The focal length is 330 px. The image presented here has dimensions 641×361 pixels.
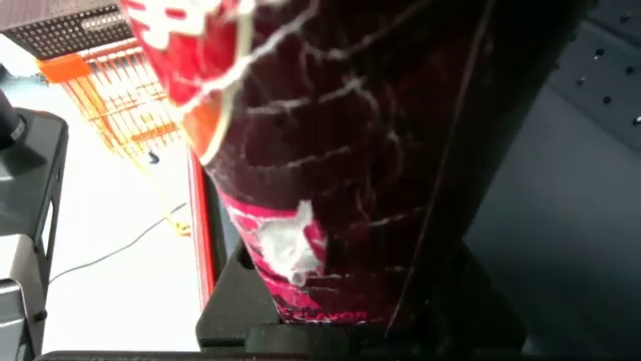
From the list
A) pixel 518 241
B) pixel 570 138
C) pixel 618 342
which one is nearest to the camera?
pixel 618 342

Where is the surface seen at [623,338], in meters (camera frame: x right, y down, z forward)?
(0.164, 0.085, 0.174)

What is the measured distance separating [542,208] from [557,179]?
3.3 cm

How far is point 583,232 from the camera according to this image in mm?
218

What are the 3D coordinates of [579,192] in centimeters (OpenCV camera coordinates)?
(19.3, 0.9, 23.9)

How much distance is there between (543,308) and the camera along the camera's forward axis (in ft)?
0.63

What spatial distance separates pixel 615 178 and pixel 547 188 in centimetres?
5.2

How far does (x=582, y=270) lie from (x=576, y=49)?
175 mm

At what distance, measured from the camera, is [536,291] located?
197 mm

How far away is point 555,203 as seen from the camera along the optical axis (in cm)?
23.5

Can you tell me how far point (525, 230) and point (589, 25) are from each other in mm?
166

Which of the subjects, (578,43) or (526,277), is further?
(578,43)

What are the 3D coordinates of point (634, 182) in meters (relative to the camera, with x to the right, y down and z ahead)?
(0.234, 0.002, 0.239)

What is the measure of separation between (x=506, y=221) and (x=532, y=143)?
88mm

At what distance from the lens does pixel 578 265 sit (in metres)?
0.20

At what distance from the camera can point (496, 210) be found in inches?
9.27

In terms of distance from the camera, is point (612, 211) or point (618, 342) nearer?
point (618, 342)

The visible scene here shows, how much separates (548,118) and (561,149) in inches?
1.49

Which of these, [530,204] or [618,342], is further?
[530,204]

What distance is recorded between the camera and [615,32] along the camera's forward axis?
0.759 feet

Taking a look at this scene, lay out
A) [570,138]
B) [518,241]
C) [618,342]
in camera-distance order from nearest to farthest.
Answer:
[618,342]
[518,241]
[570,138]

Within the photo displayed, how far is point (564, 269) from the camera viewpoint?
20.4 cm

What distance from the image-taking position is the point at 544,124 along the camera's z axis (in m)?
0.28
